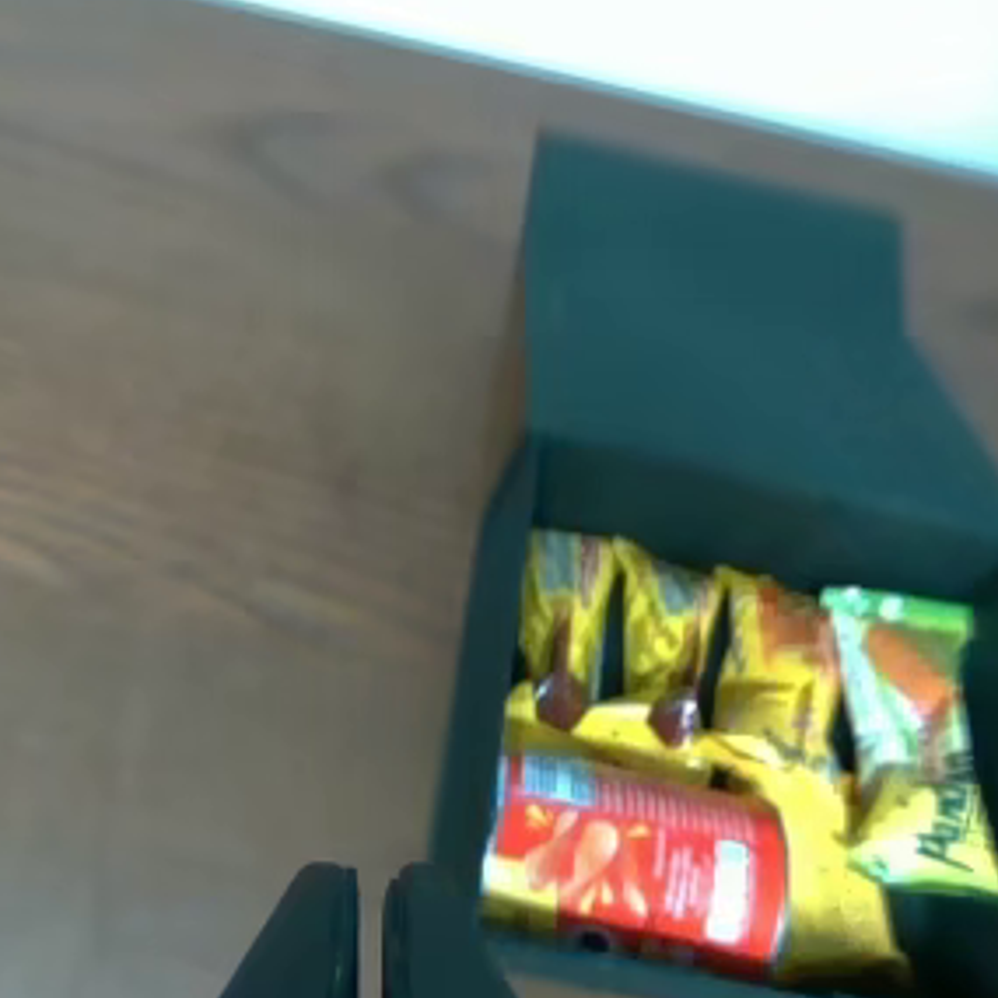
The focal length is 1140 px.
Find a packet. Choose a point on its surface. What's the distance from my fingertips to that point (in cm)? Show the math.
Where the fingertips would meet: at (354, 922), depth: about 9.5 cm
Packet: at (922, 849), depth: about 38.8 cm
Forward = object depth - fingertip depth = 38.8 - 9.5 = 29.3 cm
Right of the fingertips: about 19.2 cm
Down from the fingertips: about 7.9 cm
Distance = sqrt(forward^2 + right^2 + down^2) = sqrt(29.3^2 + 19.2^2 + 7.9^2) = 35.9 cm
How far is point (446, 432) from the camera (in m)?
0.508
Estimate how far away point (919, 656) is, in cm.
43.3
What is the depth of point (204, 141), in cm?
56.7
